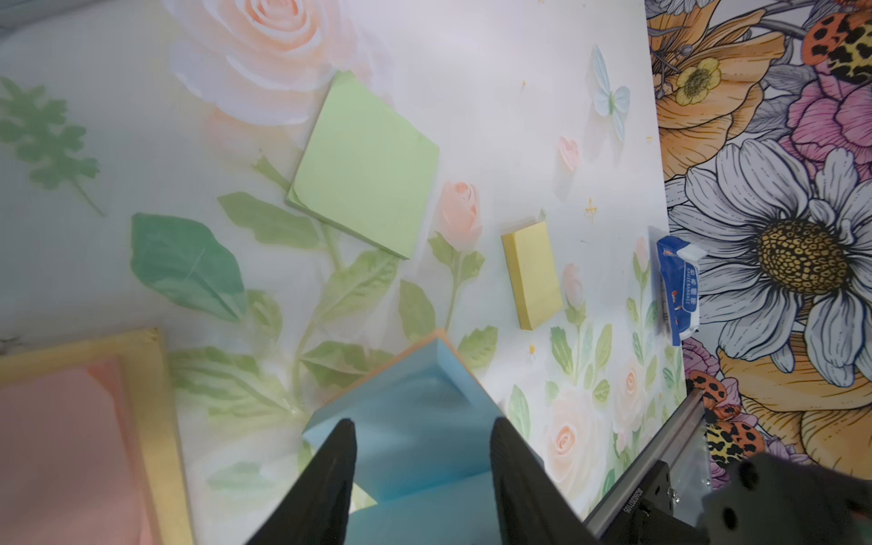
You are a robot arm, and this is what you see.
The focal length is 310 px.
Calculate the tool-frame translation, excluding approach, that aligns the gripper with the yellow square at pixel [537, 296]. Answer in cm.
9.5 right and 5.3 down
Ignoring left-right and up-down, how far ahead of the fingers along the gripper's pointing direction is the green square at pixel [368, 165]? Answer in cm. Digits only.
12.6
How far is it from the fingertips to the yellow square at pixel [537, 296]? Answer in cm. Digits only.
19.3
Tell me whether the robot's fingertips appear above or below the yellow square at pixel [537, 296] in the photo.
below
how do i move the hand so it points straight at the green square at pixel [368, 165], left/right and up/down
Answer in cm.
3.5 left and 5.4 up
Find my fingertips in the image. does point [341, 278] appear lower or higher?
higher
